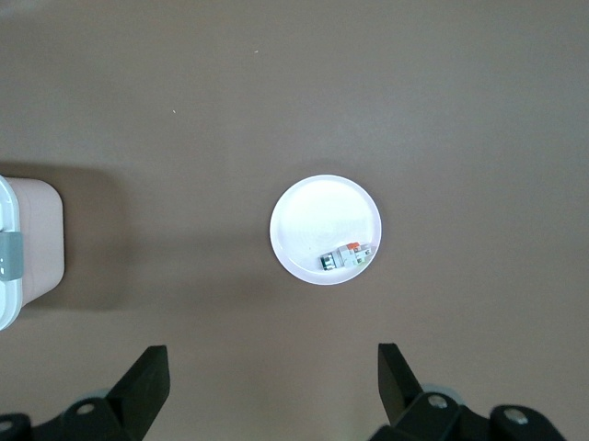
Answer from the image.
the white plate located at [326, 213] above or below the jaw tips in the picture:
Above.
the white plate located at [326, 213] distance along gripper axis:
44.4 centimeters.
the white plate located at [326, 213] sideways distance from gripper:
Right by 6.5 centimeters.
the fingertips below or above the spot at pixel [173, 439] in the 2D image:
Above.
